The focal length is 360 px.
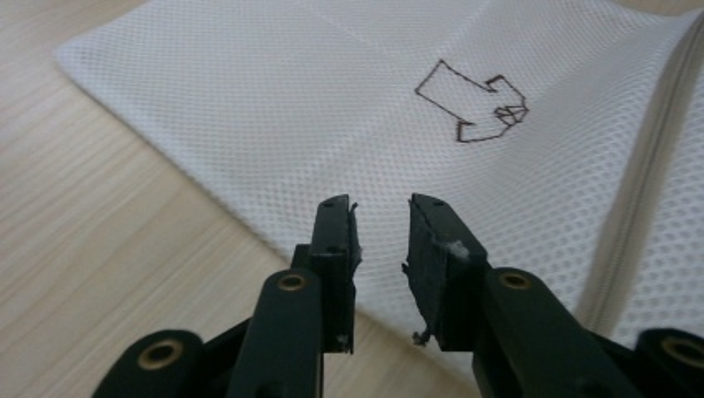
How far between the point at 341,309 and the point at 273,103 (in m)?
0.164

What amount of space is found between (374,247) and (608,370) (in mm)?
125

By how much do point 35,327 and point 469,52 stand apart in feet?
0.903

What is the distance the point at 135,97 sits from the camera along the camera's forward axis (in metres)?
0.213

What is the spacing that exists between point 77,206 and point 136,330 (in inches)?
2.94

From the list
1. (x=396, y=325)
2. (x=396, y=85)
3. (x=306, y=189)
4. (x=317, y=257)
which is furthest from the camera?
(x=396, y=85)

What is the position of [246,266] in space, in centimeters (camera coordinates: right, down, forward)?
(-4.8, 3.1, 16.5)

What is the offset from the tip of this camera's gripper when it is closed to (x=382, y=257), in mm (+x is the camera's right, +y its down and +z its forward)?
(5, 20, 54)

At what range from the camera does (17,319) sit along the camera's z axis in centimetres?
15.0

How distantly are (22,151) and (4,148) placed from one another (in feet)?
0.034

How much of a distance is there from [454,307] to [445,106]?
0.166 metres

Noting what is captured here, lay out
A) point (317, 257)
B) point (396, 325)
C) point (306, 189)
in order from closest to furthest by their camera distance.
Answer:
point (317, 257) < point (396, 325) < point (306, 189)

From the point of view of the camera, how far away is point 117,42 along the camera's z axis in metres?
0.235

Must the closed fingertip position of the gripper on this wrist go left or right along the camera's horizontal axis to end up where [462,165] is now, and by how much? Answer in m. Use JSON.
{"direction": "right", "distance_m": 0.050}

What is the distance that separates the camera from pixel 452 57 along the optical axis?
0.239 metres

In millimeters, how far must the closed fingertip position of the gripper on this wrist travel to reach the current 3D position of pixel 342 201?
18

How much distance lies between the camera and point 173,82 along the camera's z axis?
0.721 feet

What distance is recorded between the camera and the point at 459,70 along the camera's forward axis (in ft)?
0.763

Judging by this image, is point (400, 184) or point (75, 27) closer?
point (400, 184)

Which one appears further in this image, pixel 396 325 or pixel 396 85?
pixel 396 85

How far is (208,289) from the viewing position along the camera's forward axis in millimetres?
159

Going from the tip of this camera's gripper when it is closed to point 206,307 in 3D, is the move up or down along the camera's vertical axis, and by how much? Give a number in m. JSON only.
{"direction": "down", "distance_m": 0.039}

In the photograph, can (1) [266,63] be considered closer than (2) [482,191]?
No

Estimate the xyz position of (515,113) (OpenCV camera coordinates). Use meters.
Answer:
(0.098, -0.052, 0.217)

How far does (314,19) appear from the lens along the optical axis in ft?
0.837

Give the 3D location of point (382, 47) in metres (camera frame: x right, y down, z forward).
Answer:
(0.021, -0.103, 0.242)

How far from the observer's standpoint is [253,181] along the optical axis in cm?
18.6
